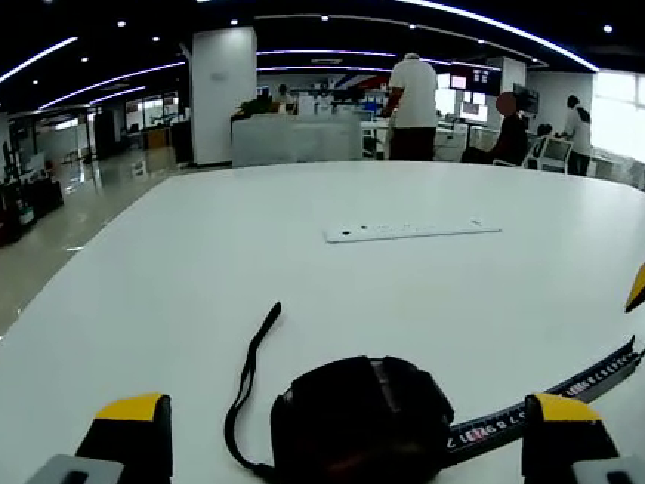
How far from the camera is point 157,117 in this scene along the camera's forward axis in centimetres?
484.7

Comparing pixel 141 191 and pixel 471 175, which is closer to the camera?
pixel 471 175

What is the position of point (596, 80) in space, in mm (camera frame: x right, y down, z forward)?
(4877, -3087, 3388)

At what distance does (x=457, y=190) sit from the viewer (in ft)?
2.297

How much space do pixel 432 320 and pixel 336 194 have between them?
1.408ft

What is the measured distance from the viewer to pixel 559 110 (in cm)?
429.3

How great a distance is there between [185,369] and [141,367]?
0.045 metres

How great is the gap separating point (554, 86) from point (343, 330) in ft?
22.658

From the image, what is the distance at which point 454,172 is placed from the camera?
889 mm

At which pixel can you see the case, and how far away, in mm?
(360, 432), 100 mm

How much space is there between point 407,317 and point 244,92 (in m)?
5.310

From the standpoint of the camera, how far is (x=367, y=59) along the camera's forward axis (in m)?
5.304

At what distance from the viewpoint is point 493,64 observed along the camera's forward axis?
493.9 centimetres

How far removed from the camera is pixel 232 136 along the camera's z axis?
973mm

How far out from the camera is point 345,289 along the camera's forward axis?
0.326 metres

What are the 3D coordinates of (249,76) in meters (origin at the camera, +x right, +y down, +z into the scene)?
(-1.294, -2.772, 4.605)

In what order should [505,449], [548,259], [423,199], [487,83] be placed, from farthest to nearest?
[487,83]
[423,199]
[548,259]
[505,449]

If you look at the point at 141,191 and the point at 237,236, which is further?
the point at 141,191
